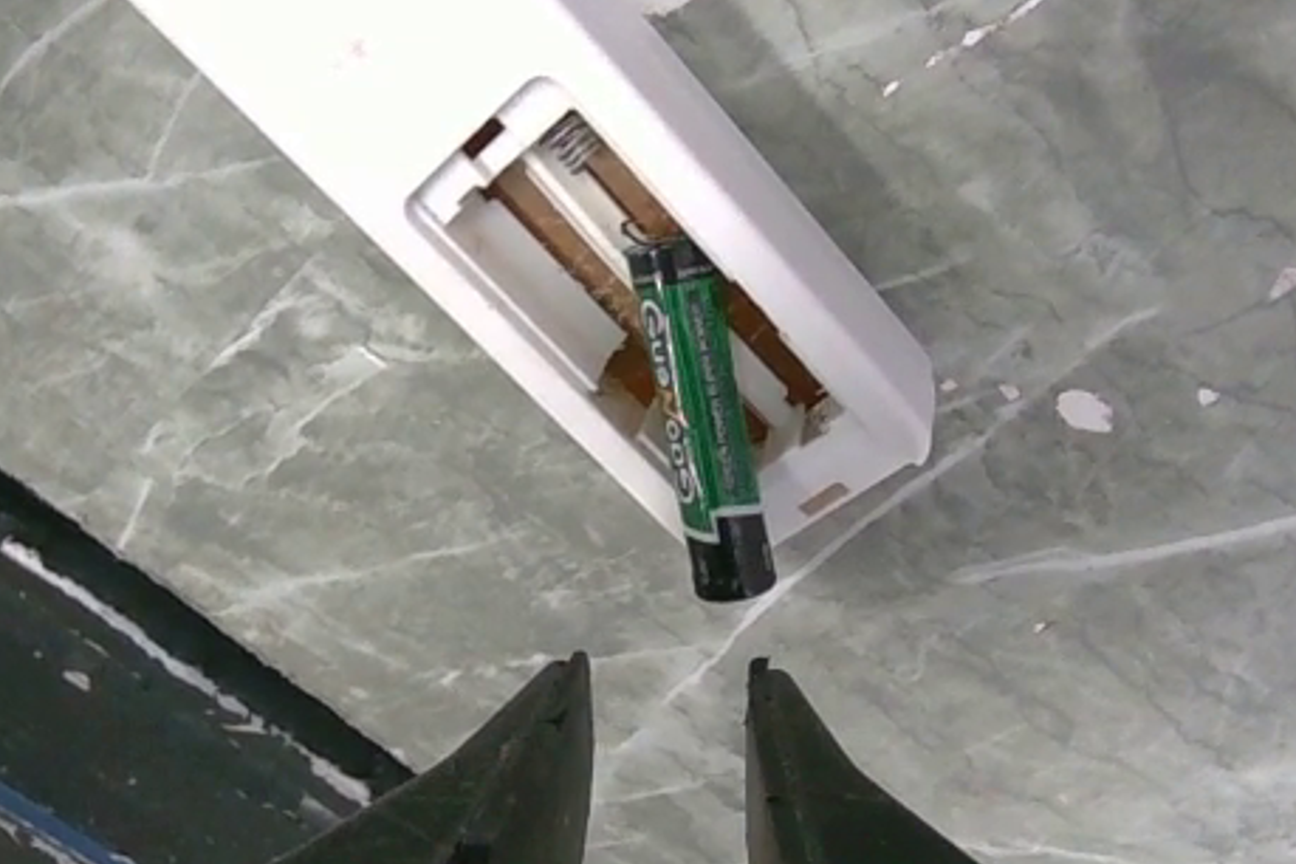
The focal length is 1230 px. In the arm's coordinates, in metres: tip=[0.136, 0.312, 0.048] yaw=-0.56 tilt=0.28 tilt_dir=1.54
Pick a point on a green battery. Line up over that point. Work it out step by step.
Green battery: at (701, 413)
Going straight down, the gripper lands at: (711, 507)
Offset right in the image: about 0.003 m
Offset up in the image: about 0.033 m
Image right, in the arm's axes = (cos(yaw), sin(yaw)) = (cos(-0.56), sin(-0.56)) = (0.847, -0.531)
Image up, in the arm's axes = (-sin(yaw), cos(yaw)) = (0.531, 0.847)
Move = offset right * image right + offset up * image up = 0.003 * (0.847, -0.531) + 0.033 * (0.531, 0.847) = (0.020, 0.026) m
Target = tip + move = (0.136, 0.312) + (0.020, 0.026) = (0.156, 0.338) m
Length of the move = sqrt(0.020^2 + 0.026^2) = 0.033 m
Already lined up (within 0.02 m)? 0.033 >= 0.02, so no
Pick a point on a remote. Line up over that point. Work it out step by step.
Remote: at (343, 7)
Going straight down, the gripper lands at: (711, 507)
Offset right in the image: about -0.033 m
Offset up in the image: about 0.074 m
Image right, in the arm's axes = (cos(yaw), sin(yaw)) = (cos(-0.56), sin(-0.56)) = (0.847, -0.531)
Image up, in the arm's axes = (-sin(yaw), cos(yaw)) = (0.531, 0.847)
Move = offset right * image right + offset up * image up = -0.033 * (0.847, -0.531) + 0.074 * (0.531, 0.847) = (0.011, 0.080) m
Target = tip + move = (0.136, 0.312) + (0.011, 0.080) = (0.147, 0.392) m
Length of the move = sqrt(0.011^2 + 0.080^2) = 0.081 m
Already lined up (within 0.02 m)? 0.081 >= 0.02, so no
